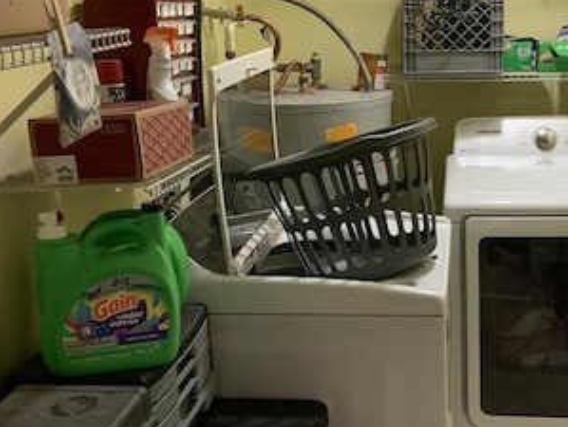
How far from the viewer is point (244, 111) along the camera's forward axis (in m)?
2.37

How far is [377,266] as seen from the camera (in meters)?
1.81

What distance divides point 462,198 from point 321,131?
1.44ft

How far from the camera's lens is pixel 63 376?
58.0 inches

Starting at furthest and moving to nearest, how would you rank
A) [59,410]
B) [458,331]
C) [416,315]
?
[458,331], [416,315], [59,410]

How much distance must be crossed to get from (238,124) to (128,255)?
95cm

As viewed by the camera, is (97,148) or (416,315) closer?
(97,148)

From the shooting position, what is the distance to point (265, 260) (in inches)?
78.5

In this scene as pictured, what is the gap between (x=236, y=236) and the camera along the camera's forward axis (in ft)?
6.54

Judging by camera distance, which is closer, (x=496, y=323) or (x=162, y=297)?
(x=162, y=297)

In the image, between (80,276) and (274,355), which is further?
(274,355)

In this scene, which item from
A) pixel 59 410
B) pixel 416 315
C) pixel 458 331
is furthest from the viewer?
pixel 458 331

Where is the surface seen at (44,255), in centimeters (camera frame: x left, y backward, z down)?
(38, -147, 7)

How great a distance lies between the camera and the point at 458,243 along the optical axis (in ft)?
8.03

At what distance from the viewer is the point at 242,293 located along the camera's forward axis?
1.79m

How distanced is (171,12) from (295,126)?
622 mm

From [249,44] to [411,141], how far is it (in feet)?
4.97

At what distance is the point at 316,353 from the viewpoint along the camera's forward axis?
70.7 inches

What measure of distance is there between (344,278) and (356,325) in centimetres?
11

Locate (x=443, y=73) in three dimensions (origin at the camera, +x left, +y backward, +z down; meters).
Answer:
(-0.51, -2.79, -0.45)

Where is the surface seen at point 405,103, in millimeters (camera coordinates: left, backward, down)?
(-432, -3099, -391)

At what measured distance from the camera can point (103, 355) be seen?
148 cm

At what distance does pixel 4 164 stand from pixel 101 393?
47 cm
